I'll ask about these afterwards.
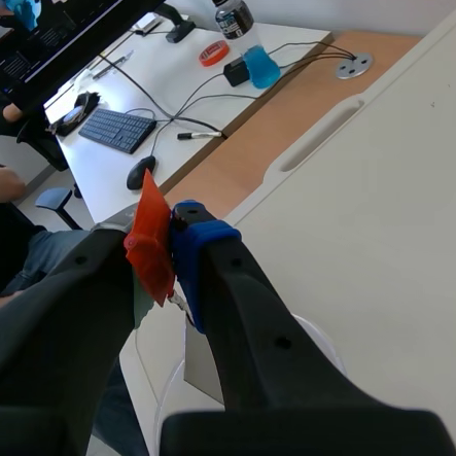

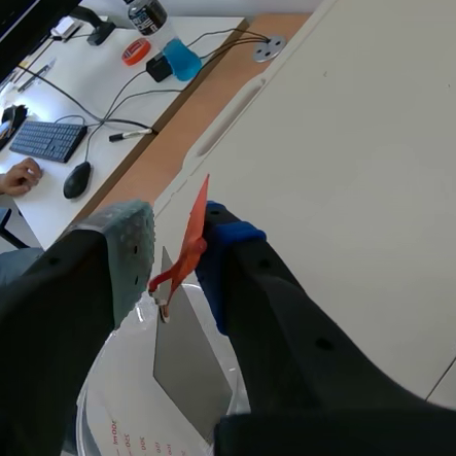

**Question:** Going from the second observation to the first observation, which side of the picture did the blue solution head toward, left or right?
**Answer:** Right

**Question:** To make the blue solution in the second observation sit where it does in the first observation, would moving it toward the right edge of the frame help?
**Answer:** Yes

